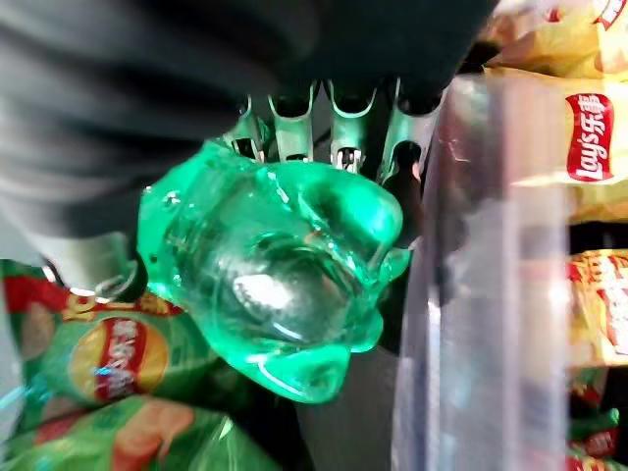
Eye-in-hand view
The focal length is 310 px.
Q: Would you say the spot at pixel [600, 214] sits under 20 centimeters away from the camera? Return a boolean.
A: False
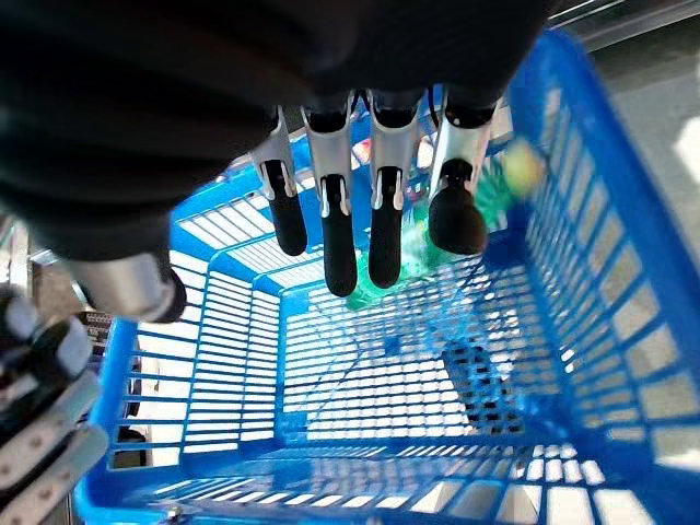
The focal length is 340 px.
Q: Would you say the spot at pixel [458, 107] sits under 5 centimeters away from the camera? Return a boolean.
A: False
